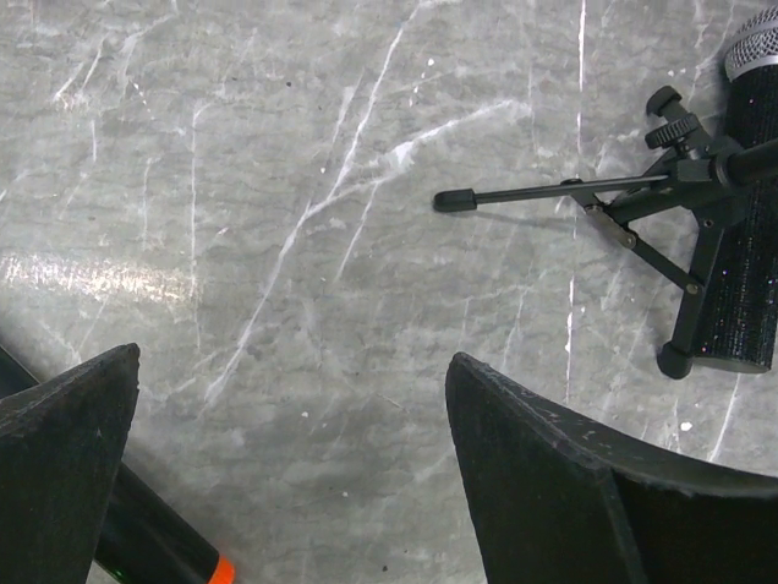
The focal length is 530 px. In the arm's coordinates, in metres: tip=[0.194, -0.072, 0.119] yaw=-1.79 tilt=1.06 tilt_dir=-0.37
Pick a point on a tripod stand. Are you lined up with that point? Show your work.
Tripod stand: pixel (705, 168)
Where the gripper would land, going straight down: (239, 367)
Error right in the picture ≈ 0.193 m
Error up in the picture ≈ 0.088 m
Picture right, in the arm's axes = (cos(yaw), sin(yaw)) = (cos(-1.79), sin(-1.79)) = (-0.217, -0.976)
Picture up, in the arm's axes = (-sin(yaw), cos(yaw)) = (0.976, -0.217)
Move = error right · picture right + error up · picture up = 0.193 · (-0.217, -0.976) + 0.088 · (0.976, -0.217) = (0.044, -0.207) m
Target = tip + move = (0.194, -0.072) + (0.044, -0.207) = (0.238, -0.279) m
Length of the move = √(0.044² + (-0.207)²) = 0.212 m
Lined up (within 0.02 m)? 0.212 ≥ 0.02, so no
